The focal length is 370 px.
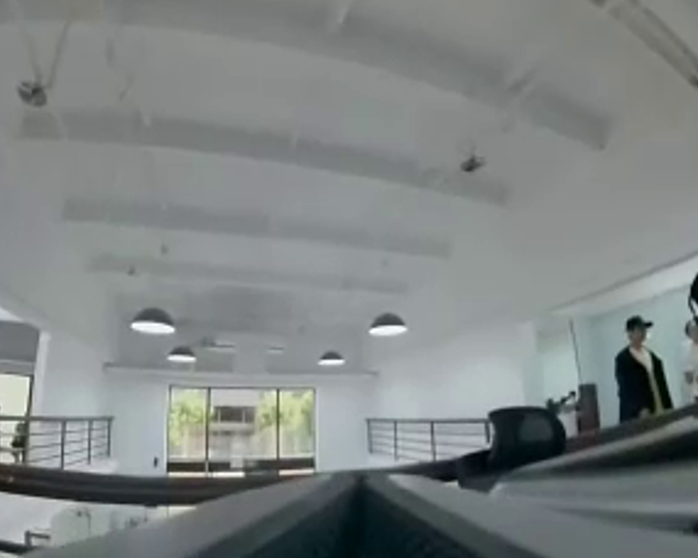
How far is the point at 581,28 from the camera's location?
2114 millimetres

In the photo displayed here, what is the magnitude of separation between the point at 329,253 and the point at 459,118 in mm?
2521

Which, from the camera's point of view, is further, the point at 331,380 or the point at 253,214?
the point at 331,380

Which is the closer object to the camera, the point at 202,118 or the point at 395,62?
the point at 395,62

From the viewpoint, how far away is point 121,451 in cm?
496.9

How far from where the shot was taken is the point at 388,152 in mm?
3582

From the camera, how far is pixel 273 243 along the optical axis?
473.2 centimetres

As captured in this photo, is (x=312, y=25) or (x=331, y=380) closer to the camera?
(x=312, y=25)

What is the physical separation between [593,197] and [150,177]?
4559 mm

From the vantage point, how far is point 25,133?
2.65 m

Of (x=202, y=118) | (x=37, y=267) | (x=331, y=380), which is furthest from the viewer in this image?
(x=331, y=380)

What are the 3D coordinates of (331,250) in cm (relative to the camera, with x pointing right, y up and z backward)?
(-23.1, 38.3, -499.1)

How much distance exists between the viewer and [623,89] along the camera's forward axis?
257.9 centimetres

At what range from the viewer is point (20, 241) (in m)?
3.21

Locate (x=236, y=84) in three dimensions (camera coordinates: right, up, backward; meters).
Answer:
(-0.901, 1.573, -2.738)

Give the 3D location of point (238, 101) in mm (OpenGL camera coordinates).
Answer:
(-924, 1504, -2905)

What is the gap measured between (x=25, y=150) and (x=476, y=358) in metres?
5.89

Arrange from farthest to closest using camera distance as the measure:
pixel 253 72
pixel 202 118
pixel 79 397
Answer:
pixel 79 397
pixel 202 118
pixel 253 72

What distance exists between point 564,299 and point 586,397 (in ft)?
3.43

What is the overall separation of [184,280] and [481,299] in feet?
13.62

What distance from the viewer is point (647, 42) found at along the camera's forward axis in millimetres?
1938

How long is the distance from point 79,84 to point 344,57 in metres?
2.14

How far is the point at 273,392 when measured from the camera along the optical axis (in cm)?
594.0
